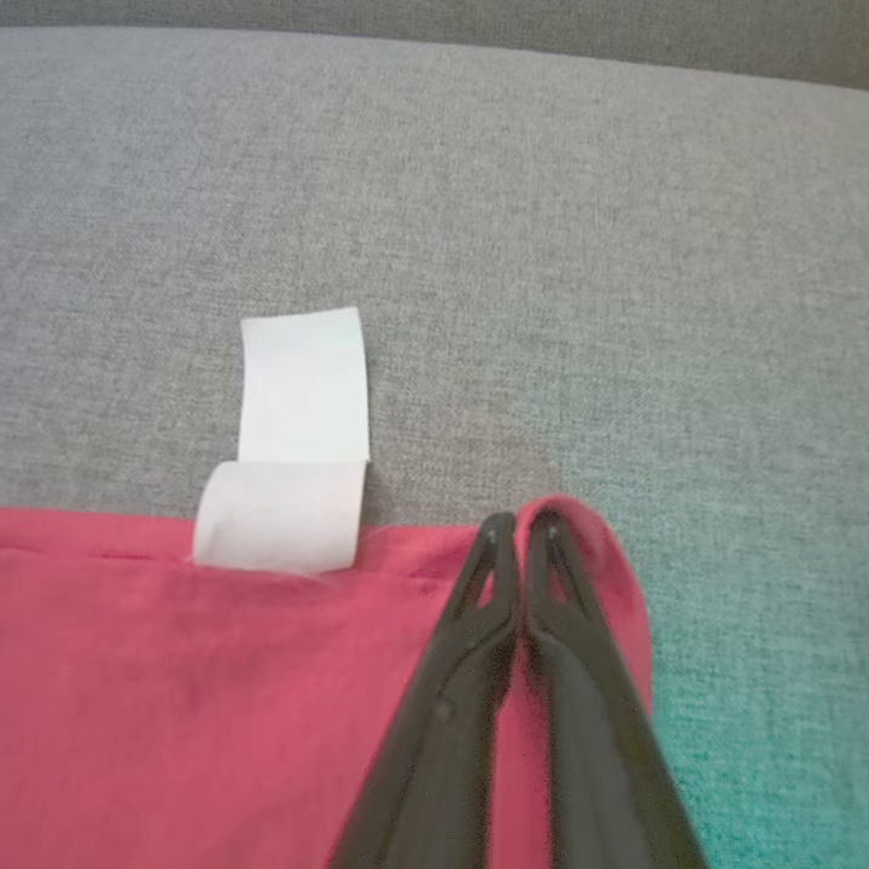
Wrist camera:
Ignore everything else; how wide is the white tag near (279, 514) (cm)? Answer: about 2.6 cm
